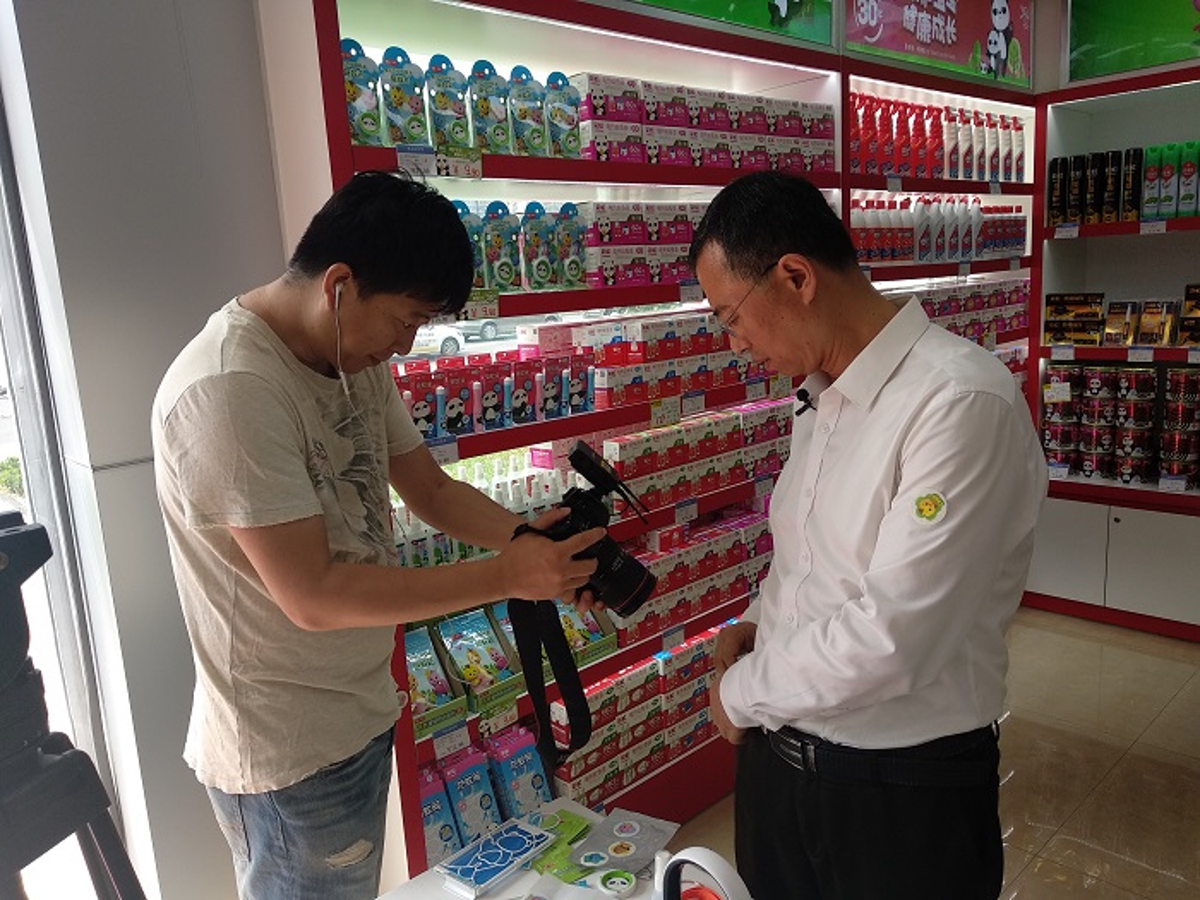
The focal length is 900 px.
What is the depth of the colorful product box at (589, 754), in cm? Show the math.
Edge pixels: (556, 771), (620, 735)
Real size ≈ 20.0 cm
Size in the image = √((620 − 556)² + (771 − 735)²) = 73 px
Distance from the camera = focal length × real size / size in the image = 900 × 20.0 / 73 = 246.6 cm
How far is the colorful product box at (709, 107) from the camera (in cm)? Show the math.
Edge pixels: (688, 109), (729, 109)
Real size ≈ 11.4 cm
Size in the image = 729 − 688 = 41 px
Distance from the camera = focal length × real size / size in the image = 900 × 11.4 / 41 = 250.2 cm
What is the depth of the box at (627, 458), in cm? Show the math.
Edge pixels: (602, 455), (658, 455)
Real size ≈ 15.1 cm
Size in the image = 658 − 602 = 56 px
Distance from the camera = focal length × real size / size in the image = 900 × 15.1 / 56 = 242.7 cm
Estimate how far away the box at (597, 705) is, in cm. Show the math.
Edge pixels: (553, 724), (617, 695)
Real size ≈ 18.9 cm
Size in the image = √((617 − 553)² + (724 − 695)²) = 70 px
Distance from the camera = focal length × real size / size in the image = 900 × 18.9 / 70 = 243.0 cm
